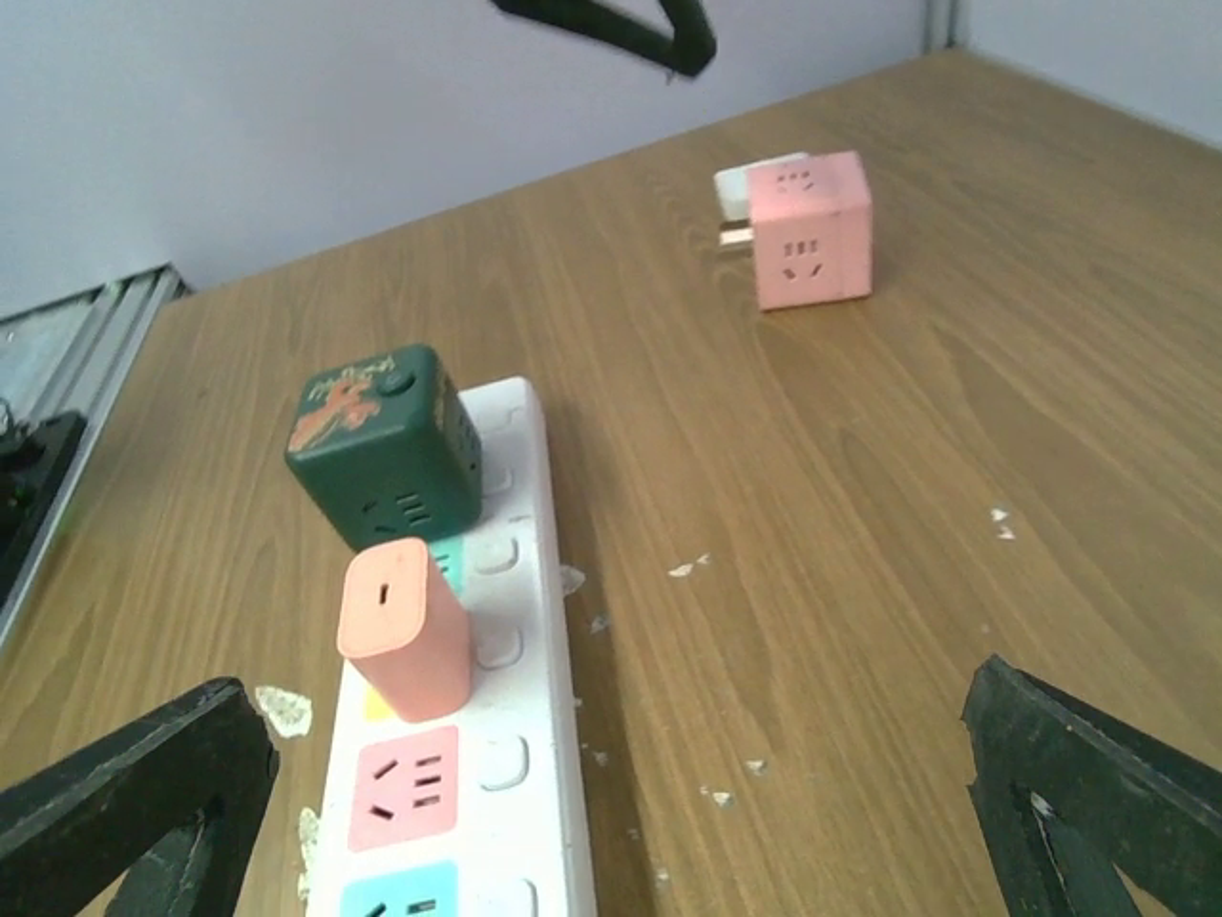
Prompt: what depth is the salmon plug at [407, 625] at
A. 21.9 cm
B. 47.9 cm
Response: A. 21.9 cm

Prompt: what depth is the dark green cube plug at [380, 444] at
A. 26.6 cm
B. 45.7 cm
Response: A. 26.6 cm

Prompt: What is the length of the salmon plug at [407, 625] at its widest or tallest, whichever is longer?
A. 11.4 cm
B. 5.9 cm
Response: B. 5.9 cm

